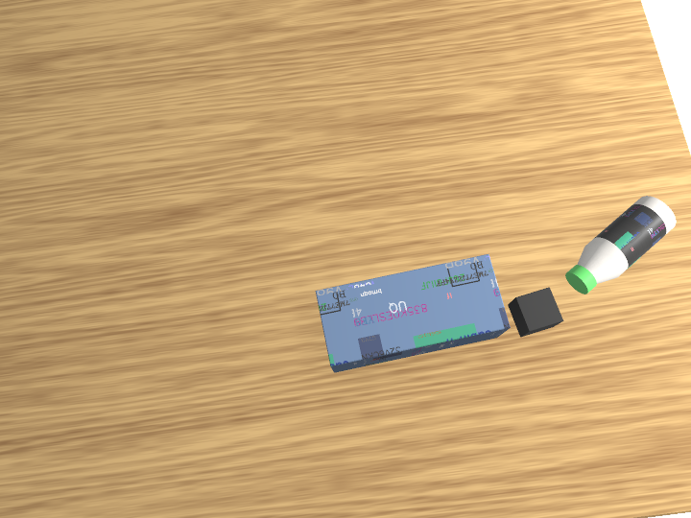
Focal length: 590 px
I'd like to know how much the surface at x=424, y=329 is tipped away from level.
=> 0°
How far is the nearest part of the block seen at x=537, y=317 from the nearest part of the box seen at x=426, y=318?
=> 22 mm
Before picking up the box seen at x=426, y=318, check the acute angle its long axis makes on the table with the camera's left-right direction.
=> 12°
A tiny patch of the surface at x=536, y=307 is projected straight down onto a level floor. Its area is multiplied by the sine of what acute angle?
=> 90°
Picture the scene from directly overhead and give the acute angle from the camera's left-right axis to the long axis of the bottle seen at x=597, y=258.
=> 40°
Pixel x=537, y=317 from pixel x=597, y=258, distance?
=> 90 mm
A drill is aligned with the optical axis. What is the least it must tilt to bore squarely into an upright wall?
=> 73°
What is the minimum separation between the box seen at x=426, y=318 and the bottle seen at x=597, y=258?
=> 86 mm
